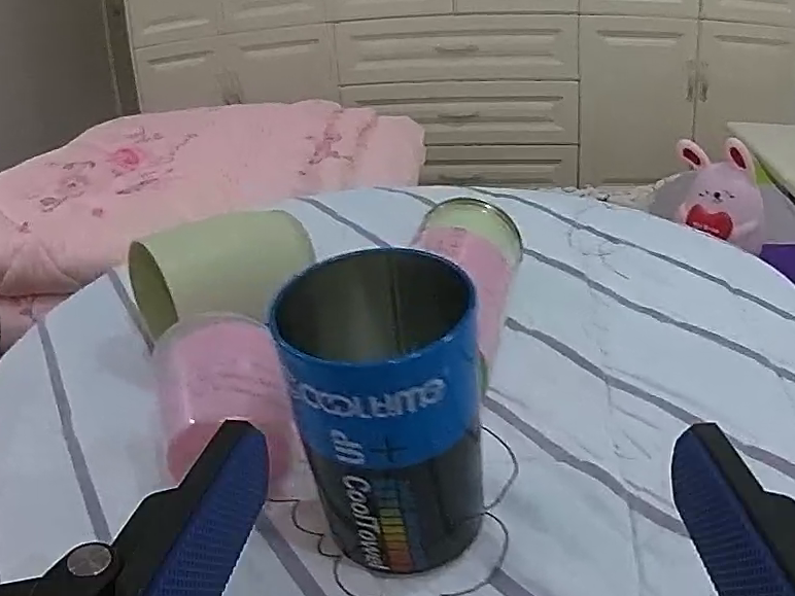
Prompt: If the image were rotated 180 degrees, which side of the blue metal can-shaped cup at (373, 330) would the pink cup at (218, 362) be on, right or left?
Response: right

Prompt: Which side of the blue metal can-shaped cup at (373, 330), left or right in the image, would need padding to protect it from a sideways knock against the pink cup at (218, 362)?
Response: left

